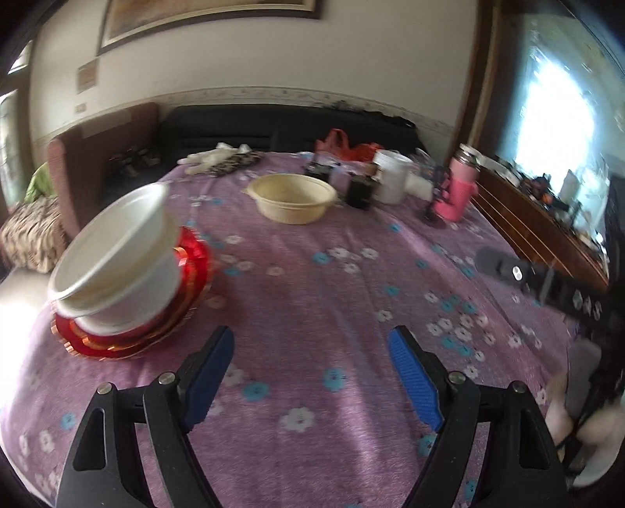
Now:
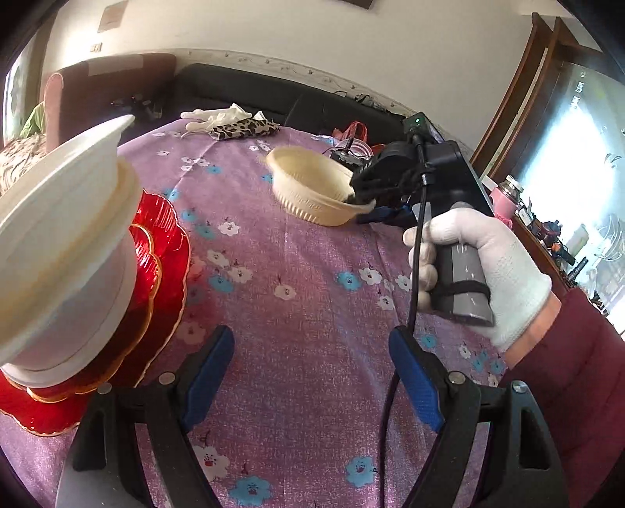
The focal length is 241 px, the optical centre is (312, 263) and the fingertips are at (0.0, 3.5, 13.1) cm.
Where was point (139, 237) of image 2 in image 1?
[179, 252]
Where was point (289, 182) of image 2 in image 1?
[268, 203]
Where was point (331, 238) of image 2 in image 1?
[308, 231]
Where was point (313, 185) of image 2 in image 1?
[288, 199]
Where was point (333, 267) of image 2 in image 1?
[310, 251]
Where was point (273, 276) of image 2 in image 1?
[267, 263]
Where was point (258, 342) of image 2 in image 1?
[259, 301]
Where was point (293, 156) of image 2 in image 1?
[269, 183]
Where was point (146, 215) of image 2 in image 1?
[180, 240]
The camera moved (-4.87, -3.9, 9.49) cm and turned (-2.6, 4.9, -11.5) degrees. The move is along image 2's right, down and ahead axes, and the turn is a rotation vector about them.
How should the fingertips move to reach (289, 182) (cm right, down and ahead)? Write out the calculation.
In image 1: (268, 203)
Lens distortion: small
Corrected for the turn = (268, 203) rotated by (2.6, -4.9, 11.5) degrees = (260, 180)
Disparity in x = 260 - 289 = -29 px
Pixels from centre = 260 - 312 = -52 px
Depth = (focal length * move right - pixels from centre * move ahead) / disparity = (241 * (-4.87) - (-52) * 9.49) / (-29) = (-1173.67 - (-493.48)) / (-29) = -680.19 / (-29) = 23.5 cm
Right of the camera ~ -2.3 cm
Down from the camera ~ -8.2 cm
Offset = (right, down, depth) - fingertips = (-2.3, -8.2, 23.5) - (0.0, 3.5, 13.1) = (-2.3, -11.7, 10.4) cm
Would the fingertips close on that exact spot? no
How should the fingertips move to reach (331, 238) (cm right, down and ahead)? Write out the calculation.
In image 1: (308, 231)
Lens distortion: small
Corrected for the turn = (308, 231) rotated by (2.6, -4.9, 11.5) degrees = (295, 217)
Disparity in x = 295 - 331 = -36 px
Pixels from centre = 295 - 312 = -17 px
Depth = (focal length * move right - pixels from centre * move ahead) / disparity = (241 * (-4.87) - (-17) * 9.49) / (-36) = (-1173.67 - (-161.33)) / (-36) = -1012.34 / (-36) = 28.1 cm
Right of the camera = (x - centre x) * depth / focal length = (331 - 312) * 28.1 / 241 = 2.2 cm
Down from the camera = (y - centre y) * depth / focal length = (238 - 263) * 28.1 / 241 = -2.9 cm
Offset = (right, down, depth) - fingertips = (2.2, -2.9, 28.1) - (0.0, 3.5, 13.1) = (2.2, -6.4, 15.0) cm
Would the fingertips close on that exact spot? no
